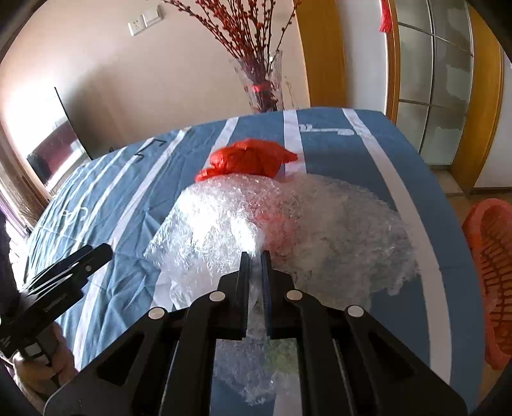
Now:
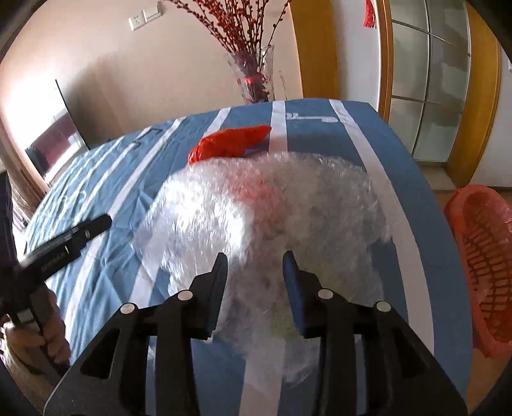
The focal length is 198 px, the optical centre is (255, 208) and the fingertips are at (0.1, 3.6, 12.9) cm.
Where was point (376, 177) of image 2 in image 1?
[398, 195]
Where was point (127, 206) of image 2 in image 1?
[132, 230]
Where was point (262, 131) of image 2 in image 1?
[277, 146]
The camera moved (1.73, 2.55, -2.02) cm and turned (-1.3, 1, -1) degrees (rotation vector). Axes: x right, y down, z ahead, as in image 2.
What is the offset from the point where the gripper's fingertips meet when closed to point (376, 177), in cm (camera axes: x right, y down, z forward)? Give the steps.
Same point in image 1: (398, 195)
Lens distortion: too large to triangulate
Depth by eye ~ 21.2 cm
Right of the camera ~ 15.2 cm
Down from the camera ~ -3.9 cm
Offset = (right, down, depth) - fingertips = (15.2, -3.9, 21.2) - (0.1, 3.6, 12.9) = (15.1, -7.5, 8.3) cm
If I closed now, would that point be between the fingertips? no
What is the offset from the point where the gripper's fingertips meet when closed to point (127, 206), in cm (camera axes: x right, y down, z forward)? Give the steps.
Same point in image 1: (132, 230)
Lens distortion: too large to triangulate
Depth by eye ~ 26.5 cm
Right of the camera ~ -20.1 cm
Down from the camera ~ -0.3 cm
Offset = (right, down, depth) - fingertips = (-20.1, -0.3, 26.5) - (0.1, 3.6, 12.9) = (-20.2, -3.9, 13.6) cm
If I closed now, would that point be between the fingertips? no
